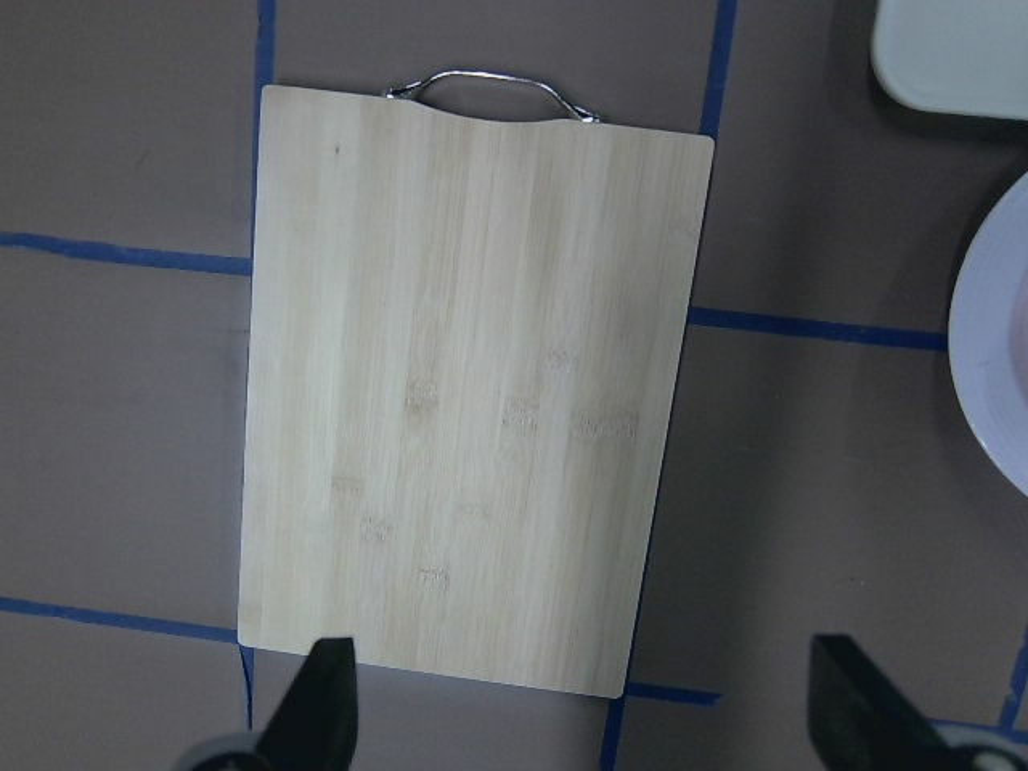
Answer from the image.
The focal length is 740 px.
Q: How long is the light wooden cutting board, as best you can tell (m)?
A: 0.352
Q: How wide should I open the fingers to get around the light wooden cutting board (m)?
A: 0.244
